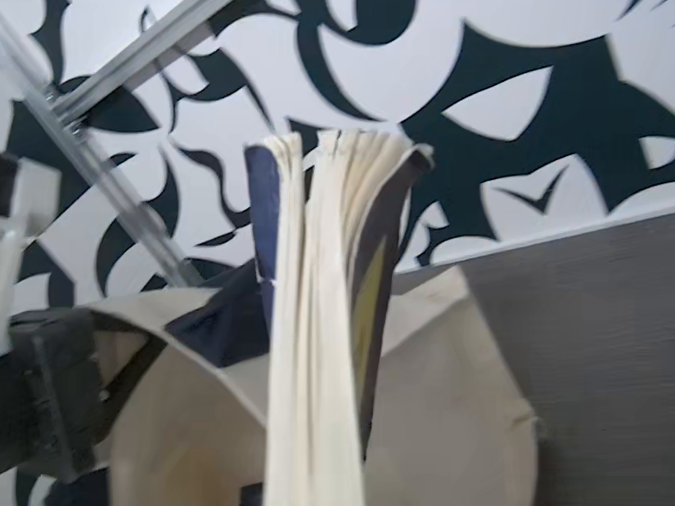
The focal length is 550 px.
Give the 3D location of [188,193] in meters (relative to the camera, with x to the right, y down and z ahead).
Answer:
(-0.242, -0.090, 0.873)

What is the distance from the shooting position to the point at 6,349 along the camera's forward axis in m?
0.254

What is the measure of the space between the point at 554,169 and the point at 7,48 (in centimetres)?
76.6

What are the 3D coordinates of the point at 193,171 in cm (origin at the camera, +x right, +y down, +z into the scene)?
(-22.6, -11.9, 84.1)

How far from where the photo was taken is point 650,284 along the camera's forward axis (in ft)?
1.699

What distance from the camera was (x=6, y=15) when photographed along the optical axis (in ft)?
2.571

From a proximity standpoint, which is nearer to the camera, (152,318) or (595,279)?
(152,318)

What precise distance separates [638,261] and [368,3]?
0.371 metres

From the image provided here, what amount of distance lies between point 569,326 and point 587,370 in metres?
0.057

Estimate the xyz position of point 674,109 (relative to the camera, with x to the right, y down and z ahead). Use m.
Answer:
(0.324, -0.131, 0.540)

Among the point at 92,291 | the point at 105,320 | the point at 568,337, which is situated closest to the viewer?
the point at 105,320

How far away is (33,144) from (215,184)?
0.274m

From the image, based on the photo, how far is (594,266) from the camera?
57.1 centimetres

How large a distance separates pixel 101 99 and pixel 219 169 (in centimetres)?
20.4

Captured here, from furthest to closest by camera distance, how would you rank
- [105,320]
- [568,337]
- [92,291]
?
[92,291]
[568,337]
[105,320]

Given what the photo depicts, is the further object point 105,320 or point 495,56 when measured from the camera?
point 495,56

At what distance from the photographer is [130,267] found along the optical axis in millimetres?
895

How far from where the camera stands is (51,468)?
0.849 feet

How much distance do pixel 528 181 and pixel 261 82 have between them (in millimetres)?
350

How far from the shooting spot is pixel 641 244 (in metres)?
0.561

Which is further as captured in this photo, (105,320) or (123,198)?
(123,198)

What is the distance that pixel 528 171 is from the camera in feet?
2.083

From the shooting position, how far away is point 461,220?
71.1 cm
